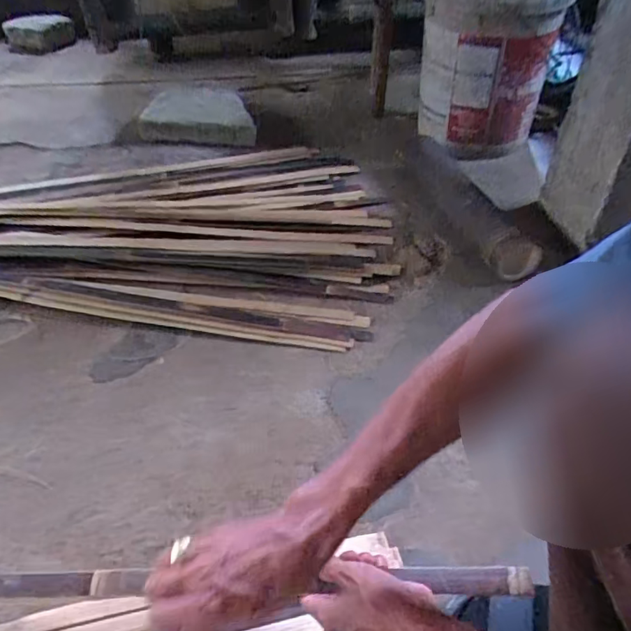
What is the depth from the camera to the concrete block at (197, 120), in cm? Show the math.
Edges: (137, 119), (256, 126)
Physical size parallel to the image plane ≈ 30.7 cm
Size in the image = sqrt((256 - 137)^2 + (126 - 119)^2) = 119 px
Focal length ≈ 540 px
Depth = focal length * physical size / size in the image = 540 * 30.7 / 119 = 139.3 cm
